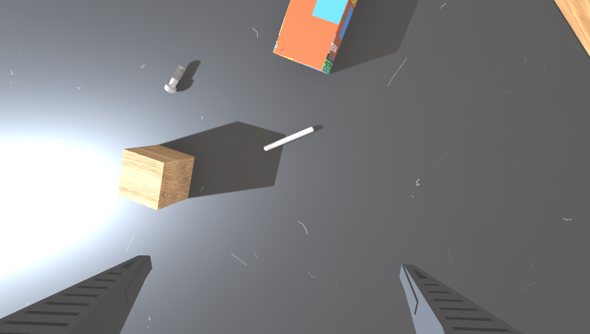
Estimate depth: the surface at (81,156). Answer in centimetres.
I'd estimate 45.2 centimetres.
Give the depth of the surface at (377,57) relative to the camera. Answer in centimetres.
The camera is 31.6 centimetres from the surface at (377,57).
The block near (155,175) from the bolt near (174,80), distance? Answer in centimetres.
That's roughly 10.9 centimetres.
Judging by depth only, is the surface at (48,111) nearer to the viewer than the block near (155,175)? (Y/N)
N
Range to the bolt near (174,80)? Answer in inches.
14.9 inches or so.
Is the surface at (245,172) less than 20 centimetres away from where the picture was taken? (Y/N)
N
